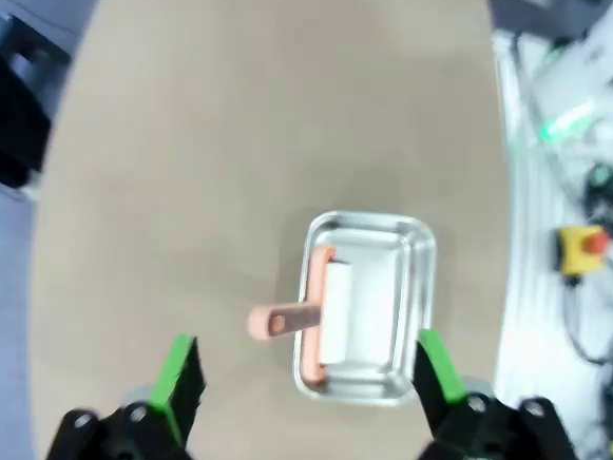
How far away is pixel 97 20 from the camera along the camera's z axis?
17.94 inches

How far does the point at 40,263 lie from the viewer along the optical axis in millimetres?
409

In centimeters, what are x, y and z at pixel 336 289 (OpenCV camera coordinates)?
(2.8, 5.7, 36.4)

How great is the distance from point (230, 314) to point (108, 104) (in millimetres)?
312

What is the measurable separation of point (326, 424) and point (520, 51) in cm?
72.8

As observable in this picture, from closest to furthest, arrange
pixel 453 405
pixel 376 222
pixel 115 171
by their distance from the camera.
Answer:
pixel 453 405 → pixel 376 222 → pixel 115 171

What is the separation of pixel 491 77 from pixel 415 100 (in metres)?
0.127

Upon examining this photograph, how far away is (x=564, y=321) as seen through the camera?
55.7 cm

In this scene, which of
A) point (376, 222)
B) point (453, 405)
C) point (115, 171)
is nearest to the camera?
point (453, 405)

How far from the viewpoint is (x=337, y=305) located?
36.4 centimetres

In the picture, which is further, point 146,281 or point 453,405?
point 146,281

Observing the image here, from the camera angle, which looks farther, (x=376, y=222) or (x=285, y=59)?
(x=285, y=59)

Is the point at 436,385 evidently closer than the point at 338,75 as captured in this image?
Yes

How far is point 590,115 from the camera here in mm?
531

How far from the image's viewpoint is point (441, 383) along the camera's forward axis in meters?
0.103

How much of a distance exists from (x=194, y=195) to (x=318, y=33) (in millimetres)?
262

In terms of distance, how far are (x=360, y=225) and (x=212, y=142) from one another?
0.639 feet

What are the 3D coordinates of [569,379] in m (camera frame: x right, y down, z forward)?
(0.479, 0.269, 0.544)

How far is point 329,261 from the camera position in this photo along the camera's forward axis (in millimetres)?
375

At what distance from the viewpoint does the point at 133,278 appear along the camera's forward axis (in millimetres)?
410

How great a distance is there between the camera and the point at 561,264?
21.60 inches

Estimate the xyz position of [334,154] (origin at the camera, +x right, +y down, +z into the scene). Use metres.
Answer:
(0.033, -0.086, 0.433)

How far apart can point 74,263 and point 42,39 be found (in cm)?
129.5
